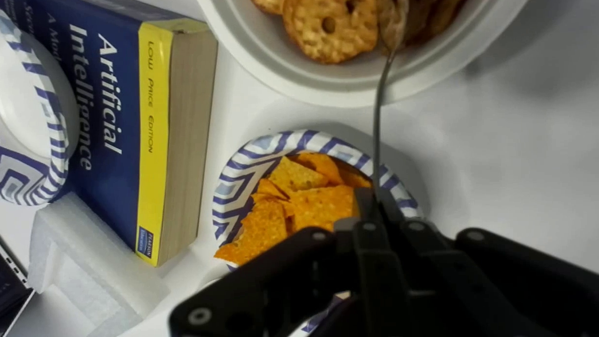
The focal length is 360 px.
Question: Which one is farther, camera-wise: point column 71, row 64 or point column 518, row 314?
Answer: point column 71, row 64

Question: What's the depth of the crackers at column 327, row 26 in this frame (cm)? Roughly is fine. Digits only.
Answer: 17

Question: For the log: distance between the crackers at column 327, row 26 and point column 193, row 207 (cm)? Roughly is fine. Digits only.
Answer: 19

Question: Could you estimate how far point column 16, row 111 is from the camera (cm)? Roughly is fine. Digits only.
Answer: 29

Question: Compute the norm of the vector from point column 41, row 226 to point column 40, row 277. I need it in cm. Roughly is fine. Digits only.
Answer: 14

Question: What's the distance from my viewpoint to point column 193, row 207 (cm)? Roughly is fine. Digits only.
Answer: 30

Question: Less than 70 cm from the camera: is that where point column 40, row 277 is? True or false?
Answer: True.

